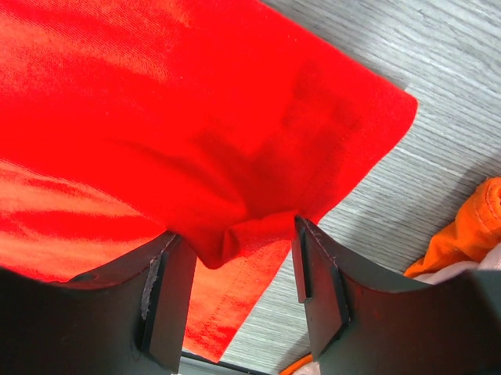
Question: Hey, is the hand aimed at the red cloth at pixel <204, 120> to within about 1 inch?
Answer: no

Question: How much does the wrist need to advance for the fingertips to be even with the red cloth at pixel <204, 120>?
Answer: 2.6 centimetres

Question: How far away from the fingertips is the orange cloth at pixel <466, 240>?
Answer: 10.5 centimetres

